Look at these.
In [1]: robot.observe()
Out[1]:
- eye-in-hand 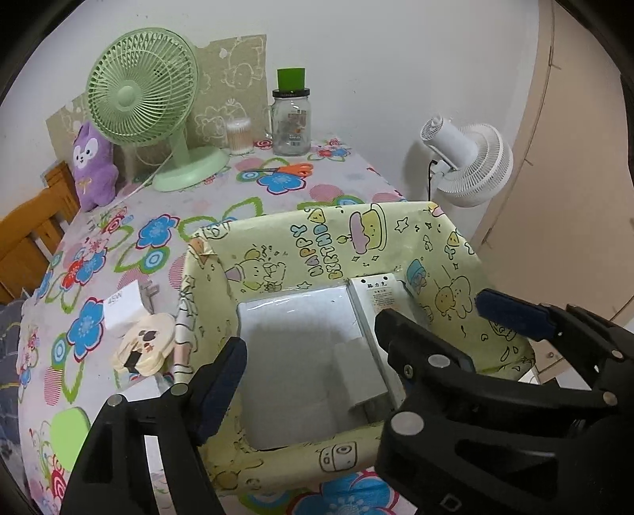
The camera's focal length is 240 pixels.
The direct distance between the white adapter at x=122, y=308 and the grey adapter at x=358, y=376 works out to 240 mm.
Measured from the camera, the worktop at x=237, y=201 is 346 mm away.
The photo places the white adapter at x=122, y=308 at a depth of 193 mm.
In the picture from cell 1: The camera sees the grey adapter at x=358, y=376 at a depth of 152 mm.
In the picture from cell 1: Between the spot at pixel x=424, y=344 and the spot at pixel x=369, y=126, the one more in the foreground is the spot at pixel x=424, y=344.
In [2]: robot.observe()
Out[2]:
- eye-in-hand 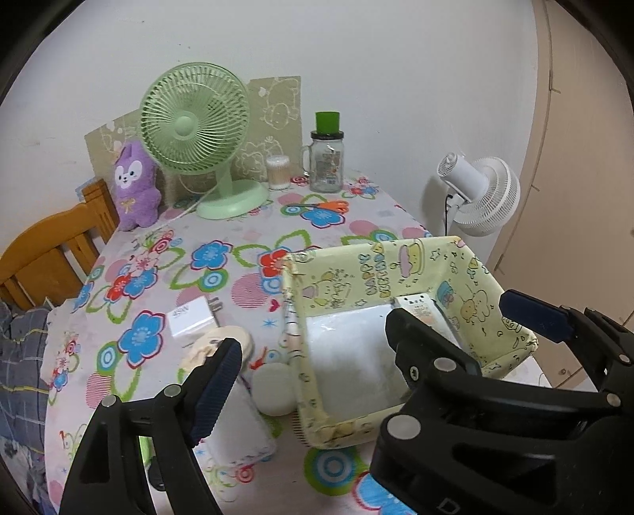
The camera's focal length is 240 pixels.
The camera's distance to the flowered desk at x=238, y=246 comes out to 395 mm.
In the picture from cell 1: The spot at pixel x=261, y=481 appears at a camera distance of 67 mm.
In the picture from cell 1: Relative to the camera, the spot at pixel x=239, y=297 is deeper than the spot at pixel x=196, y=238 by 61 mm.
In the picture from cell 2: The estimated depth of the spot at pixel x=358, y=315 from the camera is 277 mm.
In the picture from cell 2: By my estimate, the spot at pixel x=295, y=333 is 157 mm from the camera.
